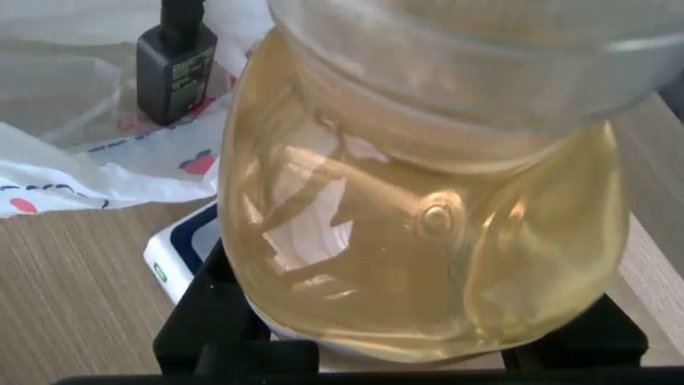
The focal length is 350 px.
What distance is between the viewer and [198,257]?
0.264 meters
